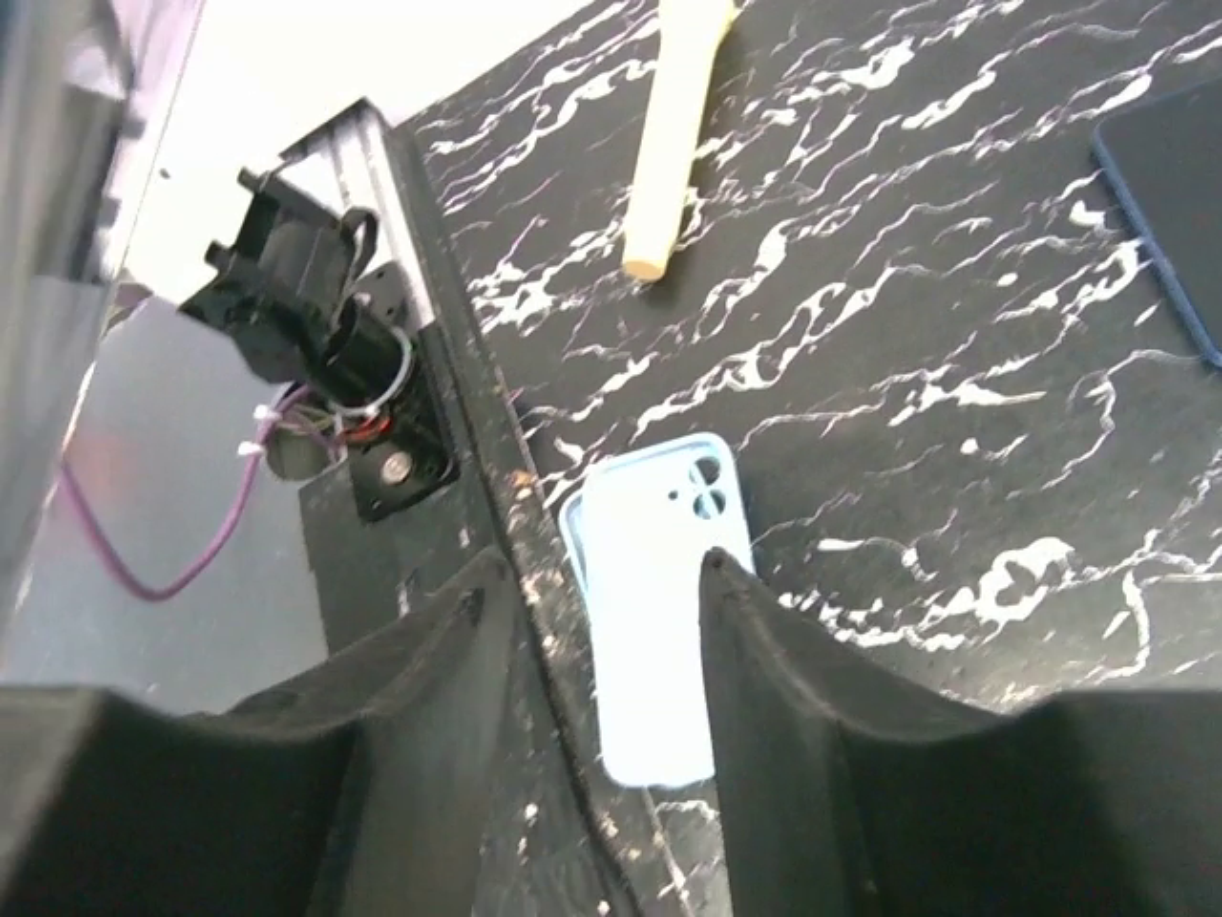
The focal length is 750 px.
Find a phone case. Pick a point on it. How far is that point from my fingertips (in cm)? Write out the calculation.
Where the fingertips would meet: at (604, 565), depth ≈ 14.9 cm
Phone case: at (655, 507), depth ≈ 36.2 cm
Forward = object depth - fingertip depth = 36.2 - 14.9 = 21.3 cm
Right of the fingertips ≈ 2.3 cm
Down from the fingertips ≈ 0.0 cm
Straight-line distance = √(forward² + right² + down²) = √(21.3² + 2.3² + 0.0²) = 21.4 cm
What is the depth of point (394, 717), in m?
0.073
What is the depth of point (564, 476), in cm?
41.1
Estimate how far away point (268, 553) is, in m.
0.475
